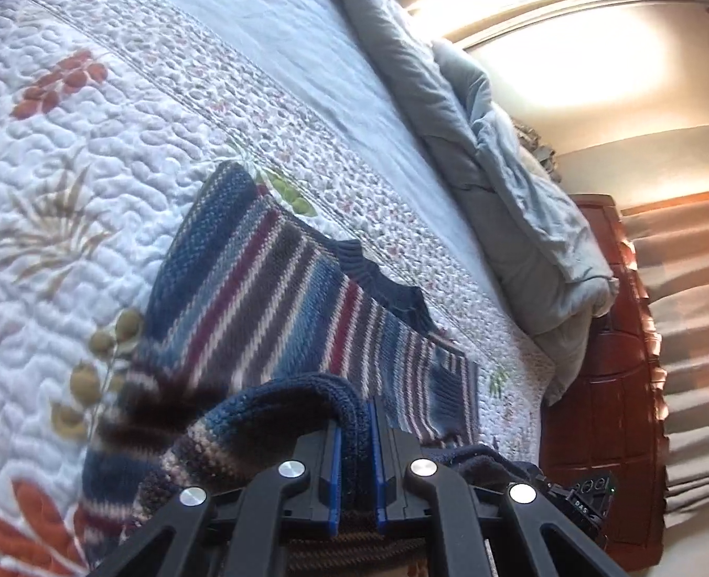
camera range to the small striped knit sweater at (272, 292): 0.223 m
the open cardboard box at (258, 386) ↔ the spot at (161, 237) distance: No open cardboard box in this image
the spot at (565, 260) distance from viewpoint: 0.729 m
